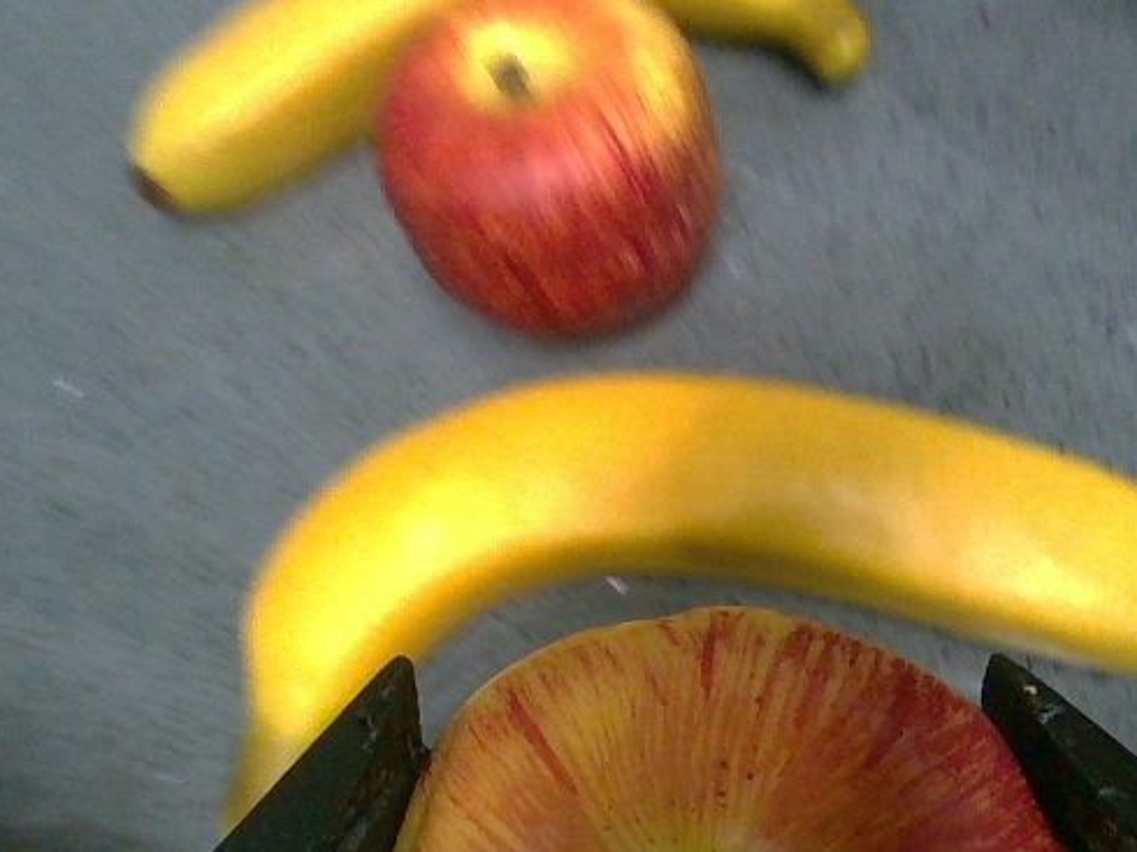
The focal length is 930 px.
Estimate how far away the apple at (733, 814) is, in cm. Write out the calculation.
Real size ≈ 5.2 cm
Opposite edges: (409, 814), (1040, 814)
Apparent size = 1040 − 409 = 631 px
Depth = focal length × real size ÷ apparent size = 930 × 5.2 ÷ 631 = 7.7 cm
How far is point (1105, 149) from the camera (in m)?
0.22
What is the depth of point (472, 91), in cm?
17.3
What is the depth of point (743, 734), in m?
0.07
